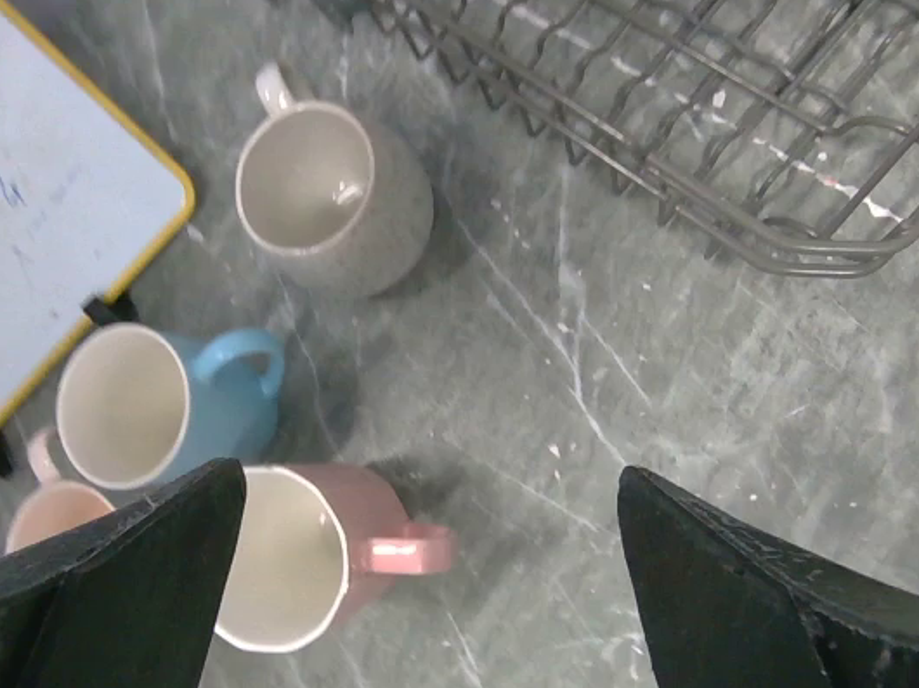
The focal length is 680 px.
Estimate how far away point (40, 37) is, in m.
0.387
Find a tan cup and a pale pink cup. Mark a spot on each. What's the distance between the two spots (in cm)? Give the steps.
Tan cup: pixel (325, 193), depth ≈ 39.8 cm
Pale pink cup: pixel (58, 519), depth ≈ 38.2 cm
Difference across the image ≈ 24.1 cm
Depth difference = 39.8 - 38.2 = 1.6 cm
Distance = sqrt(difference across the image^2 + depth difference^2) = sqrt(24.1^2 + 1.6^2) = 24.2 cm
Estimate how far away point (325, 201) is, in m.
0.404
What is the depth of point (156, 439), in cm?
39.4
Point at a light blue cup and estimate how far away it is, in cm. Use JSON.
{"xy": [160, 401], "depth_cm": 40.0}
